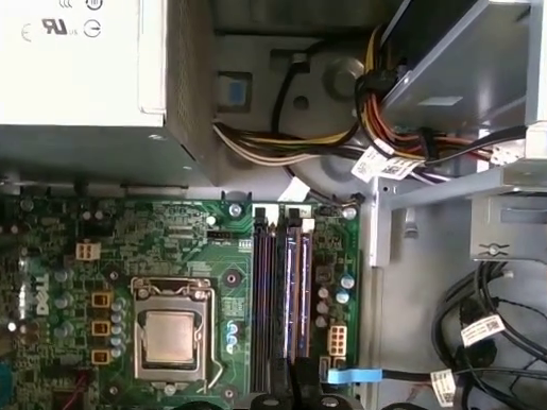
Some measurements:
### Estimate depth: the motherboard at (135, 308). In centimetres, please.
Looks like 26.5 cm.

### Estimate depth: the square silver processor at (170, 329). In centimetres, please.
Looks like 26.5 cm.

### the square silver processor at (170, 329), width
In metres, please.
It measures about 0.030 m.

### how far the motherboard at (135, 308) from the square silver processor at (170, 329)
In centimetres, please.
Estimated: 2.6 cm.

